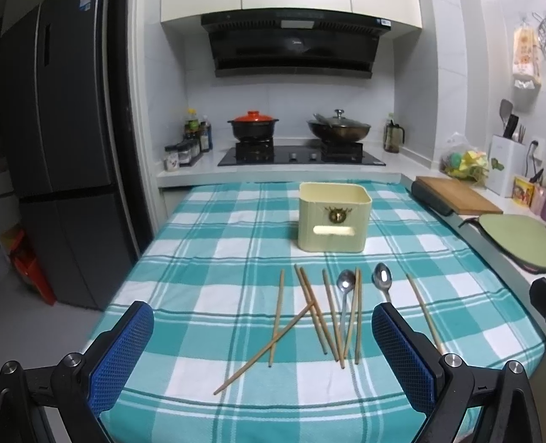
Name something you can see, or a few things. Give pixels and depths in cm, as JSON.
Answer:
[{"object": "black range hood", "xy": [291, 45], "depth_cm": 111.2}, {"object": "lidded wok", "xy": [339, 128], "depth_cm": 109.0}, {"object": "tabletop", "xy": [221, 246], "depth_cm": 61.5}, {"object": "stove counter", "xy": [187, 170], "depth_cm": 105.7}, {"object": "orange lid", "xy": [253, 118], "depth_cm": 115.9}]

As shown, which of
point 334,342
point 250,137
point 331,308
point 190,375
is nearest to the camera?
point 190,375

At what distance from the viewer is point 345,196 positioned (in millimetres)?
648

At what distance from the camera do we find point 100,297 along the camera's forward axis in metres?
1.235

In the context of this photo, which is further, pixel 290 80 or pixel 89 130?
pixel 290 80

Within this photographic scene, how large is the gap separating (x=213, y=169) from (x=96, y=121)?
0.548m

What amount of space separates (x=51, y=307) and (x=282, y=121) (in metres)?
2.006

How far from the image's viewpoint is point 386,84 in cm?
133.0

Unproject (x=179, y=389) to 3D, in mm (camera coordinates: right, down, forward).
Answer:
(-122, 223, 278)

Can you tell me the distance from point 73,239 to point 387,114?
193.0 cm

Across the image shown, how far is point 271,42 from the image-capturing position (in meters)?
1.098

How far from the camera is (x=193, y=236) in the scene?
2.141 feet

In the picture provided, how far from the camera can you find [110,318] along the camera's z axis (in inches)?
15.07

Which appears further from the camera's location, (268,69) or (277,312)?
(268,69)

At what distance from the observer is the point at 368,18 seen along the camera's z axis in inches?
34.40

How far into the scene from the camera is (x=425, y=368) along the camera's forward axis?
65 mm

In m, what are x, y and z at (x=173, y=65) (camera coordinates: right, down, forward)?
(-0.498, -0.802, 1.089)

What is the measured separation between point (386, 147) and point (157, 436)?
63.23 inches
